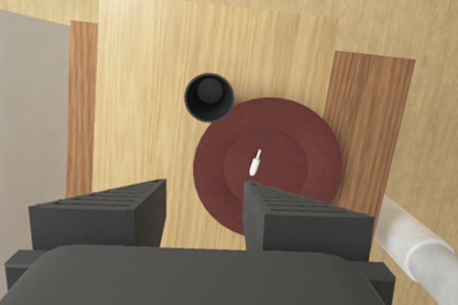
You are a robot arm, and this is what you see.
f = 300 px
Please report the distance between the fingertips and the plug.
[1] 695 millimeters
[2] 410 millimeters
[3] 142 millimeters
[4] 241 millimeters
[2]
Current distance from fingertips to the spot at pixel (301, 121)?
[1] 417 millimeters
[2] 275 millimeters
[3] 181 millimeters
[1]
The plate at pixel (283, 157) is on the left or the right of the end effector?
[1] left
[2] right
[2]
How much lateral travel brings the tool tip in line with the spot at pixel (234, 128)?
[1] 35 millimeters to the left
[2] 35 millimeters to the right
[2]
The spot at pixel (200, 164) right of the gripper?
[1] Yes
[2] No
[2]
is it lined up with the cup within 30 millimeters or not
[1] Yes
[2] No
[1]
